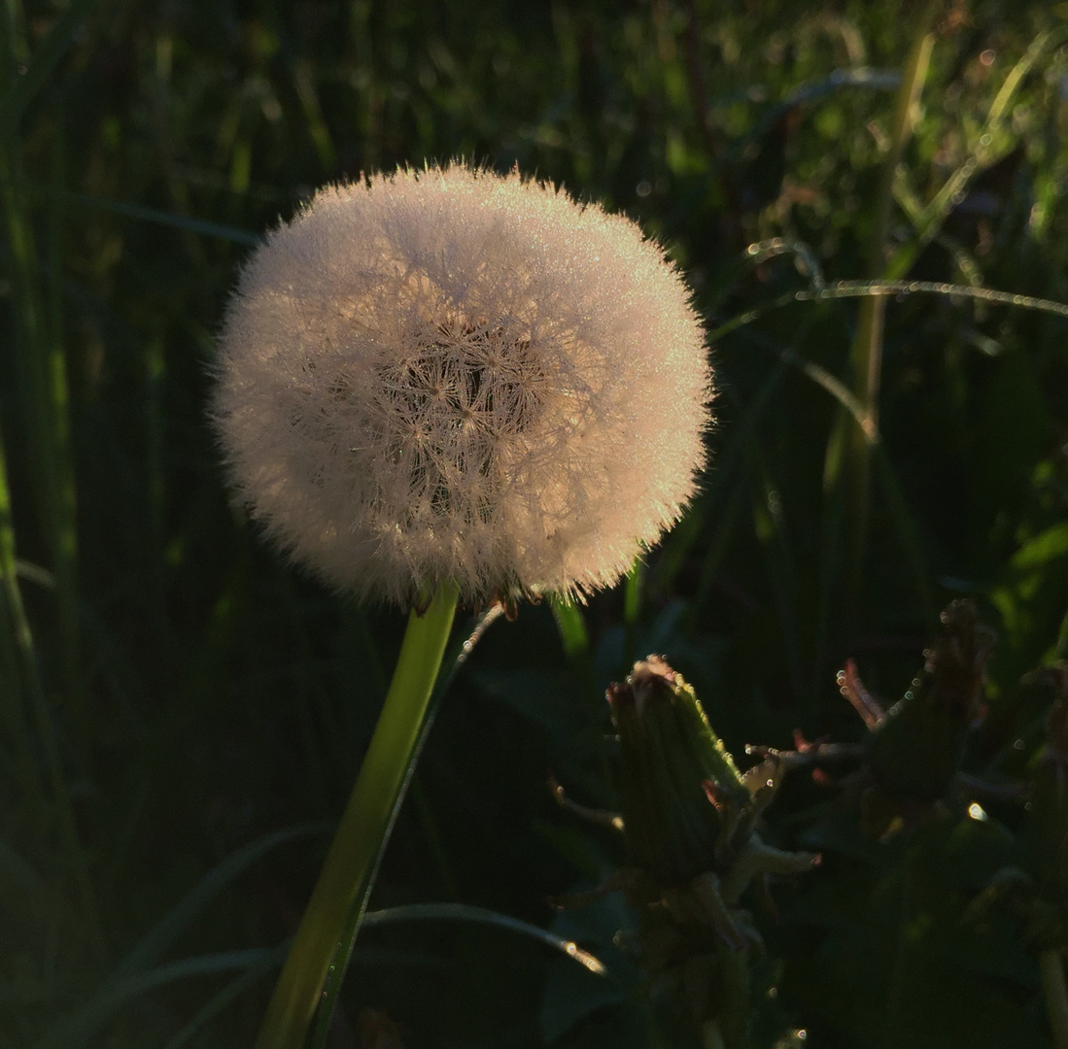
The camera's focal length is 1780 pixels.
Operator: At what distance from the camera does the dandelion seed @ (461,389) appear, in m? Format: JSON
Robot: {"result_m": 0.154}
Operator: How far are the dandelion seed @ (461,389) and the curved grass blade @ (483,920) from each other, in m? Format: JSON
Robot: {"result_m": 0.055}
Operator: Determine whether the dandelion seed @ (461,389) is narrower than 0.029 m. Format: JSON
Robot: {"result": false}
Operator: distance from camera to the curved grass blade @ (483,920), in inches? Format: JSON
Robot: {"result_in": 6.9}
